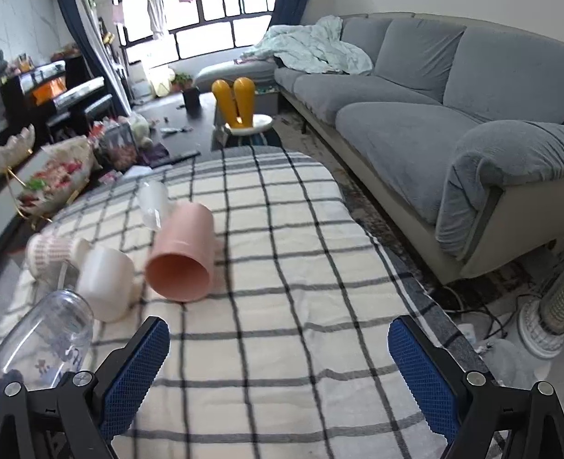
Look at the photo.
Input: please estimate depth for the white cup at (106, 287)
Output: 25.6 cm
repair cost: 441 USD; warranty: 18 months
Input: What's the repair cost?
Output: 441 USD
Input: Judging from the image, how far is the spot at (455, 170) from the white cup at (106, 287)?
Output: 57.9 cm
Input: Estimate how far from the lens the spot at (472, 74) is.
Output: 92.5 cm
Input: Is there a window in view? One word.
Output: Yes
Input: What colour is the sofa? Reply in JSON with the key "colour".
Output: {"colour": "grey"}
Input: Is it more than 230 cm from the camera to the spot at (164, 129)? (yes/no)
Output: no
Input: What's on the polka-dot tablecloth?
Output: The tablecloth is checked, not polka-dot; cups are on it.
